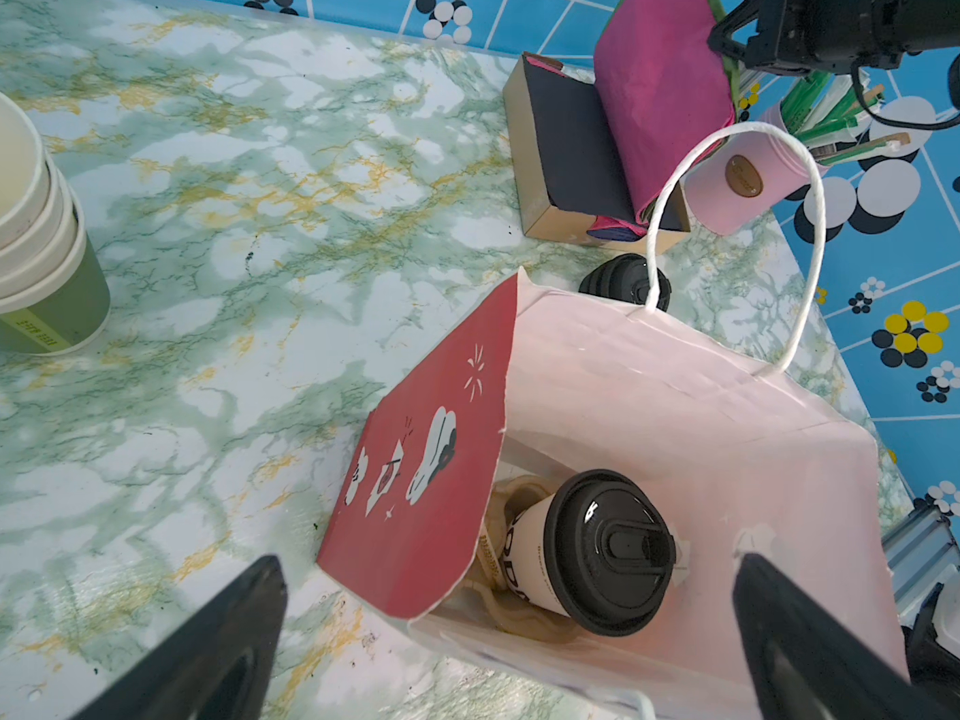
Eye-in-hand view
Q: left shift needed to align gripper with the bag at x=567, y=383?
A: no
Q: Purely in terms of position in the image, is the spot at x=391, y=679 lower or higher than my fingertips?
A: lower
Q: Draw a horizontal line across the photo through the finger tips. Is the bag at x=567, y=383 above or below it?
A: above
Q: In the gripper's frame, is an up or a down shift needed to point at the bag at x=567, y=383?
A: down
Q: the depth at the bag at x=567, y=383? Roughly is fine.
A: 27cm
